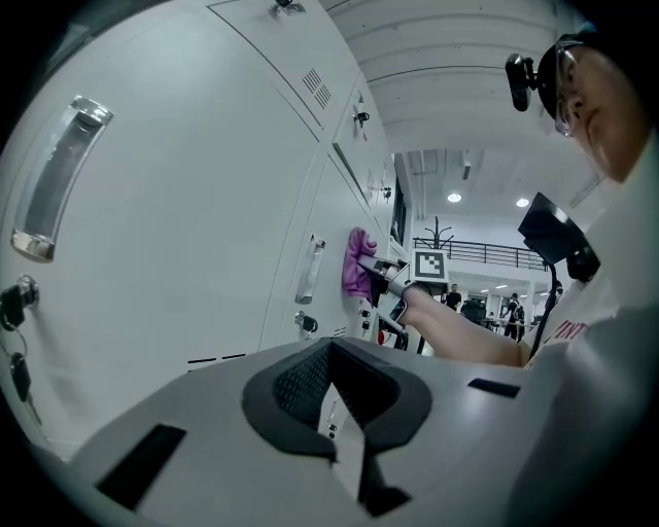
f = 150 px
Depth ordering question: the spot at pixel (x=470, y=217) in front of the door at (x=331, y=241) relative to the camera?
No.
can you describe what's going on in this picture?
someone wearing glasses and a head-mounted camera is reaching along a row of pale metal cabinets, with a gripper device holding a purple cloth against them. a gripper's dark jaws show at the bottom, and a bright room with a railing and a few people is in the background.
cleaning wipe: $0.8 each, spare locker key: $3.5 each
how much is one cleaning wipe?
$0.8 each
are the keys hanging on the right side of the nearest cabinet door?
no, they're hanging on its left side, below the handle.
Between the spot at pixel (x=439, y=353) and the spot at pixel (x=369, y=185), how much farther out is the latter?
0.211 meters.
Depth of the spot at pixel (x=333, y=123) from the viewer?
0.242 meters.
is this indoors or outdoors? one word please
indoors
